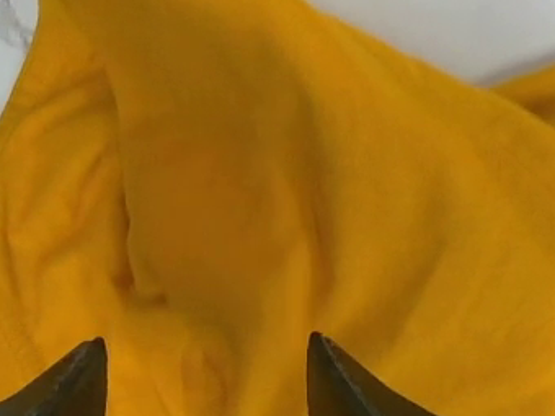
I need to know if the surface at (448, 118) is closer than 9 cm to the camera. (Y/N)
N
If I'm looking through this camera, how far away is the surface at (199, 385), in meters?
0.197 m
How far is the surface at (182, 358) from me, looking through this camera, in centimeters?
19.5 cm
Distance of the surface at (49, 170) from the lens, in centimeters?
19.3 cm
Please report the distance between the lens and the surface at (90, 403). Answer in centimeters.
11.7 cm
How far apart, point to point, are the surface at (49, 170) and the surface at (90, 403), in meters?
0.097 m
